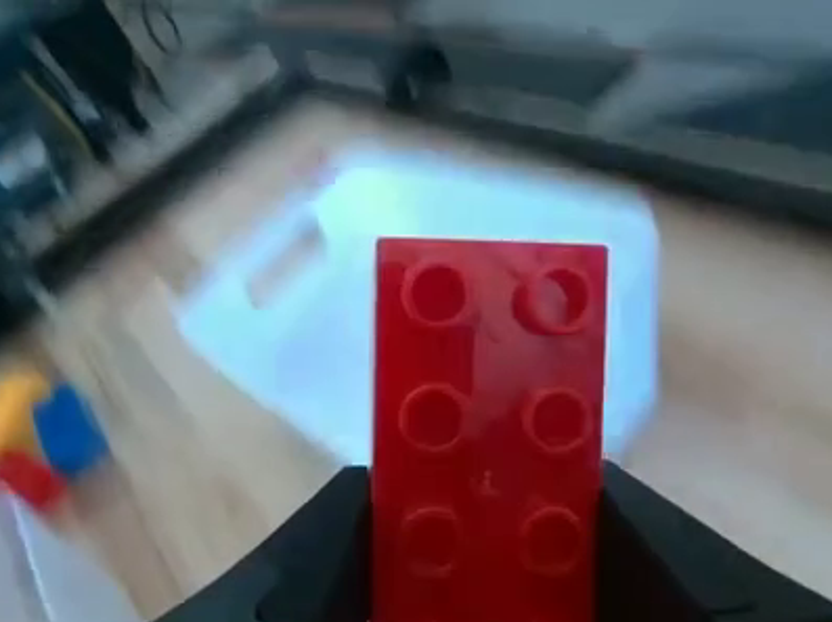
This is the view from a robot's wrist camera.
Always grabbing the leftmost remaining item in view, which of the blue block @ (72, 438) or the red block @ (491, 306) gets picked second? The red block.
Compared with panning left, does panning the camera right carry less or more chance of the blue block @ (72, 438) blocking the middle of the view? Less.
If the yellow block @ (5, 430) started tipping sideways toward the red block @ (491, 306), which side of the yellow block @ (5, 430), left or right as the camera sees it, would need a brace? Right.
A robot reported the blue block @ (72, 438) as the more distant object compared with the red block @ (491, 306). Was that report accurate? Yes.
